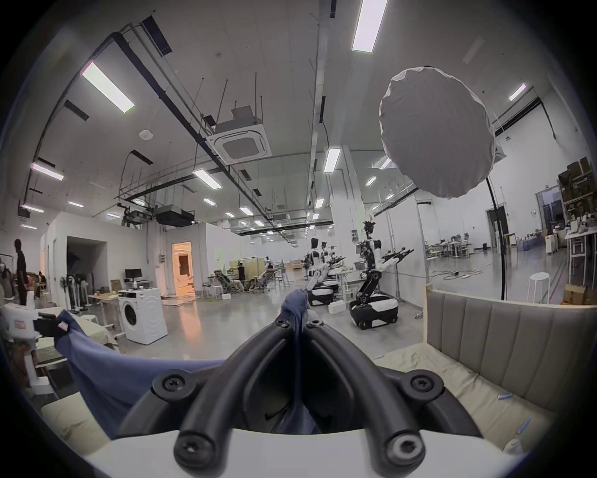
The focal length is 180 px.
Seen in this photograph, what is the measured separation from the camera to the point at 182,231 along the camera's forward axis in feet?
22.502

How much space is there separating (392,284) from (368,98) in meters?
4.919

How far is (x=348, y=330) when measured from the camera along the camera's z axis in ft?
7.575

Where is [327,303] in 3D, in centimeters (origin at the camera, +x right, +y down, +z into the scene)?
(66.4, 143.3, 378.5)

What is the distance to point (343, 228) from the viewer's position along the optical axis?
6.186 meters

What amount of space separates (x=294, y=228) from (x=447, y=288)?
606.7cm

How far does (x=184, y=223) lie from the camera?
670.4 centimetres

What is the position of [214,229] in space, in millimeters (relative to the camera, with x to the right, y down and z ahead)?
(-3651, -449, 7177)

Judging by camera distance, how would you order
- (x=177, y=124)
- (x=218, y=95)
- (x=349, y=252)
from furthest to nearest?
(x=349, y=252) → (x=177, y=124) → (x=218, y=95)

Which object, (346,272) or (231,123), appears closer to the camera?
(231,123)

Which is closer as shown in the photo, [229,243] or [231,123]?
[231,123]

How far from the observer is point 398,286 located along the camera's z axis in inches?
120.90

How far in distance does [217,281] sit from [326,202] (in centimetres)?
552.4

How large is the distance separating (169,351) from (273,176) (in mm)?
7003

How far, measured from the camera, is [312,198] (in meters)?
7.768

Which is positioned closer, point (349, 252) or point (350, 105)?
point (350, 105)

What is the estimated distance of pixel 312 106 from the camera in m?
4.158

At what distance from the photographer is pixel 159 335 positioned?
2032 mm

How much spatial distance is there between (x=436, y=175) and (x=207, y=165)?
6.658 m

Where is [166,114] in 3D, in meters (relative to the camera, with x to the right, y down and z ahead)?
(-3.628, -3.432, 3.160)

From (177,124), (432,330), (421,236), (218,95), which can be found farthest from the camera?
(177,124)

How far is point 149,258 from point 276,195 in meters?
6.534

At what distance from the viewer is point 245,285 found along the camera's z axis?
21.843 ft
